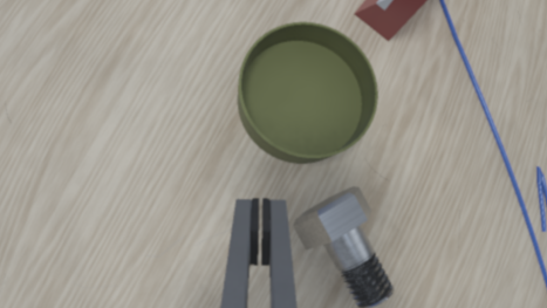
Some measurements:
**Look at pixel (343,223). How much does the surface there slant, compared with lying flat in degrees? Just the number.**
0

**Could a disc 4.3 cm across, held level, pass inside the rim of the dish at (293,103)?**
Yes.

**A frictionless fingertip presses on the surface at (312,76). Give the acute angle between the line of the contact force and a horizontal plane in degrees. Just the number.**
90

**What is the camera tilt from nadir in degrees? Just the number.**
12

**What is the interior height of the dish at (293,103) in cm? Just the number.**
1.8

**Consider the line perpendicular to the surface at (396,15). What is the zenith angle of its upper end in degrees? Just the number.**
90

